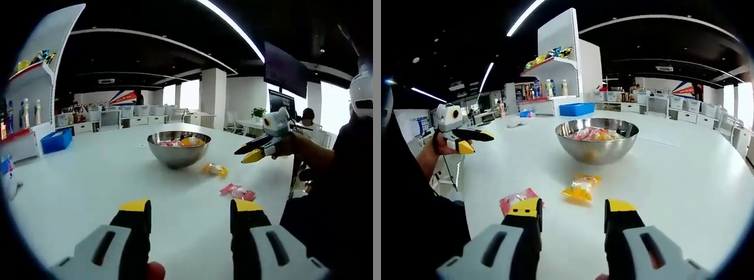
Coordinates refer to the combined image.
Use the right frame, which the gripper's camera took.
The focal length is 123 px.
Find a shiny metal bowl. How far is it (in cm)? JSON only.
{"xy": [596, 146], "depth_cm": 21.0}
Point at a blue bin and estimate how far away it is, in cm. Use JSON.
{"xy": [577, 109], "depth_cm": 94.6}
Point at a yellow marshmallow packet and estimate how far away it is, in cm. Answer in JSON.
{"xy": [581, 188], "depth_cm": 20.0}
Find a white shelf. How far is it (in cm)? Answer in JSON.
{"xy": [559, 82], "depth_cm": 124.9}
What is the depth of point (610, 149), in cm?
21.4
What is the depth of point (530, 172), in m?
0.283
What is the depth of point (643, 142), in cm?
39.9
